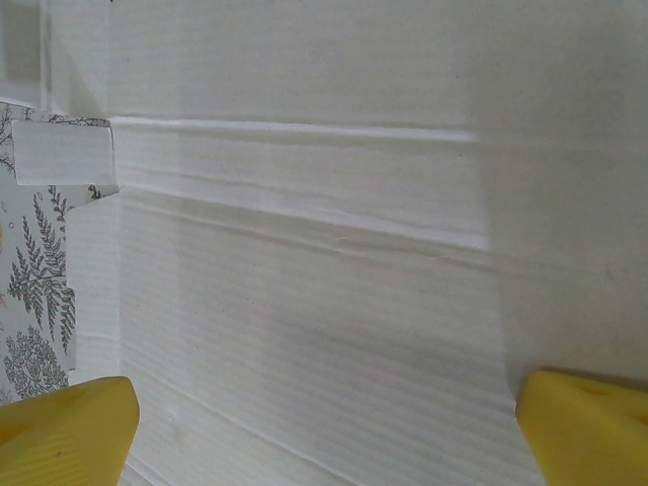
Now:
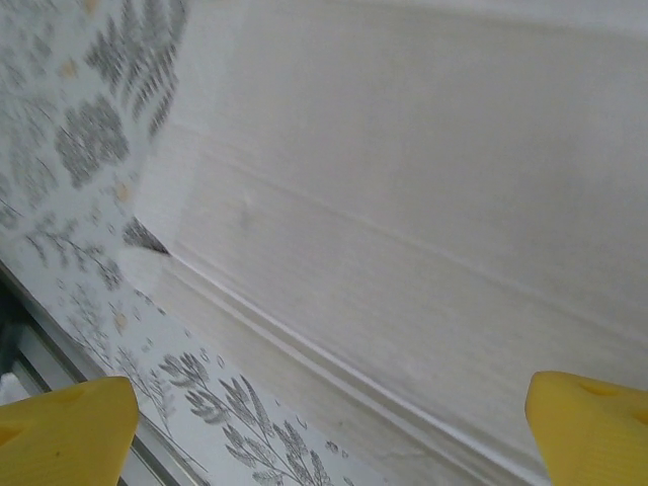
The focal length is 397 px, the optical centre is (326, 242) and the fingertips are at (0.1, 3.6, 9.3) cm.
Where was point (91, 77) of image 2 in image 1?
[18, 307]
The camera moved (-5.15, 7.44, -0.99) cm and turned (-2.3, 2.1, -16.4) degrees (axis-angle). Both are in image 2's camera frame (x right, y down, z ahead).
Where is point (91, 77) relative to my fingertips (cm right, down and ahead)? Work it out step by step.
Same point in image 1: (18, 307)
Lens distortion: small
Without the rotation = (18, 307) rotated by (2.3, -2.1, 16.4) degrees = (-9, 199)
Parallax in y = 199 - 77 = 122 px
Pixels from centre = 199 - 242 = -43 px
Depth = (focal length · move down - pixels from centre · move ahead) / parallax = (397 · 7.44 - (-43) · (-0.99)) / 122 = (2953.68 - 42.57) / 122 = 2911.11 / 122 = 23.9 cm
Right of the camera ≈ -14.4 cm
Down from the camera ≈ -10.1 cm
Offset = (right, down, depth) - fingertips = (-14.4, -10.1, 23.9) - (0.1, 3.6, 9.3) = (-14.5, -13.7, 14.6) cm
Between the fingers? no
